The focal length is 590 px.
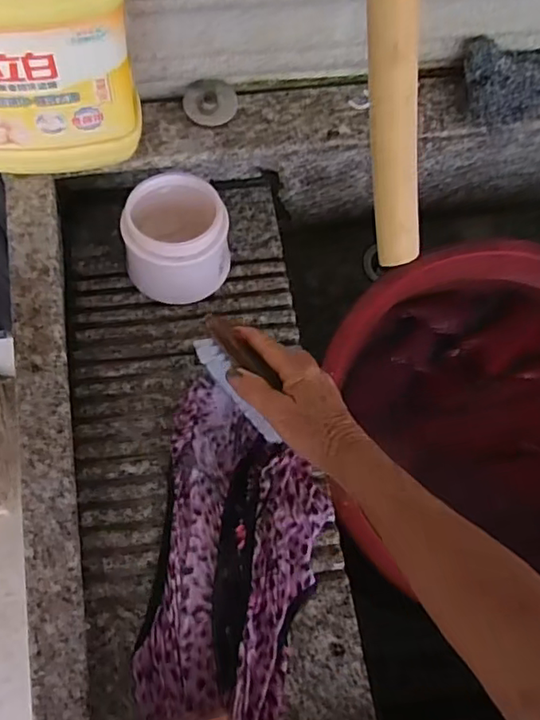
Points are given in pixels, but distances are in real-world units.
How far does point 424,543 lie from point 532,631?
0.244ft

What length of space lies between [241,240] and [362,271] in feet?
0.595

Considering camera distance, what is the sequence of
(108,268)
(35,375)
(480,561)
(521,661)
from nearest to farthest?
(521,661)
(480,561)
(35,375)
(108,268)

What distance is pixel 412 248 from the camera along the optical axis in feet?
1.153

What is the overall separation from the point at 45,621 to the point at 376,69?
1.280ft

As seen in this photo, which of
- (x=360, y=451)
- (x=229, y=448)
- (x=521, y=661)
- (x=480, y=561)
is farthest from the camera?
(x=229, y=448)

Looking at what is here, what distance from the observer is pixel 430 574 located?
35.6 cm

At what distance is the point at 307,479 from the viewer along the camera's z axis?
49.2cm

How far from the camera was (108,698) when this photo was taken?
15.99 inches

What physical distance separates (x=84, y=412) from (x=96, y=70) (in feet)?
0.876

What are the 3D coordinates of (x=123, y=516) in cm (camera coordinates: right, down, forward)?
(-12.3, 13.1, 47.2)

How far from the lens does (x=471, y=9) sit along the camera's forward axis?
518 mm

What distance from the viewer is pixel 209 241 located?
1.752 feet

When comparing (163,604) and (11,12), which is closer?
(11,12)

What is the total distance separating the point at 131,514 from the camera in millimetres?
474

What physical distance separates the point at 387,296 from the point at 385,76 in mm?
336

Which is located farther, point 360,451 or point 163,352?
point 163,352

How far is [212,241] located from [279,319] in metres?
0.099

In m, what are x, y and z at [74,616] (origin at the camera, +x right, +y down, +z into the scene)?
(-0.139, 0.183, 0.390)

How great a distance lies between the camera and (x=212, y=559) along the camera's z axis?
1.510ft

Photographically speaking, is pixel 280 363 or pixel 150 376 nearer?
pixel 280 363

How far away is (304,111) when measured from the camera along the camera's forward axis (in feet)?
1.823

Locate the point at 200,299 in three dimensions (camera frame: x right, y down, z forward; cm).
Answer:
(-6.9, -5.7, 56.9)
